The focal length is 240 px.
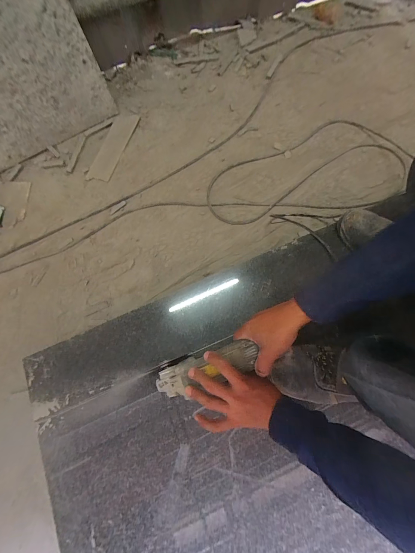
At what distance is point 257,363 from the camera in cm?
41.3

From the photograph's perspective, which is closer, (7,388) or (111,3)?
(7,388)

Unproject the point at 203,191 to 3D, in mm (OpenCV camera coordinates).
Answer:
(-12, -303, 857)

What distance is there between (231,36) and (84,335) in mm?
1367

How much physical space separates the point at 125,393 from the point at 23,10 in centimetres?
107.6

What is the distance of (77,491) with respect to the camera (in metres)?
0.473

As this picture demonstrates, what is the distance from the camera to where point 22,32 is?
0.710 meters

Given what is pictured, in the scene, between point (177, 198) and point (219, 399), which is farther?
point (177, 198)

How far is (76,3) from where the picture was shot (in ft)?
2.621

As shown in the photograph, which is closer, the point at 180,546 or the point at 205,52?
the point at 180,546

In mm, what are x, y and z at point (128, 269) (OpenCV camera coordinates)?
(-258, -25, 792)

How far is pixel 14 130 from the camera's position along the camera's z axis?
0.836 meters

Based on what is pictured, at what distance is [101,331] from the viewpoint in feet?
1.822

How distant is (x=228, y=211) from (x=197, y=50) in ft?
2.475

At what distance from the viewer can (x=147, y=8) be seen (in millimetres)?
885

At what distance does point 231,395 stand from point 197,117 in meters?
0.980

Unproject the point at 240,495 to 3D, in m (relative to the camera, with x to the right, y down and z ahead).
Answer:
(0.066, 0.430, 0.471)

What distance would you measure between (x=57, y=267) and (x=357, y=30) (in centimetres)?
158.2

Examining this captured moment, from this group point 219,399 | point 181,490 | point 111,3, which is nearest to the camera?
point 219,399

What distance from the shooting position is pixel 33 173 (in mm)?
885

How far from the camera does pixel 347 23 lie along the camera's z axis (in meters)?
1.062

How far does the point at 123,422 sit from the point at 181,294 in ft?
0.975

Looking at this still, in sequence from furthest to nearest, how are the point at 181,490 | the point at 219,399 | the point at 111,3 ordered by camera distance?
the point at 111,3 > the point at 181,490 > the point at 219,399
